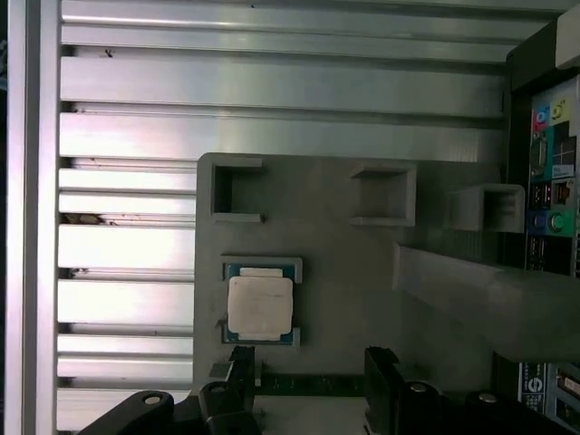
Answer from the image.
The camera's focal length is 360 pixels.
How far are the point at x=291, y=140 and the point at x=0, y=261 from each other in cm? Number only.
25.6
How far are the point at x=310, y=194 and the point at x=326, y=184 from each other in cm? Number only.
1.3
How far are the point at x=130, y=73 and the point at x=110, y=386 from each other in cm? Number only.
22.7
Need depth of the point at x=291, y=140 from the camera. Use cm. Number only.
25.6
what depth is the point at x=130, y=73 at
Use cm. Number only.
25.3
How far does the point at x=110, y=386 lie from the point of view of this shot in cm? Number only.
26.1
In this image, is the point at x=326, y=184 over 50 centimetres away from the camera? Return a boolean.
False
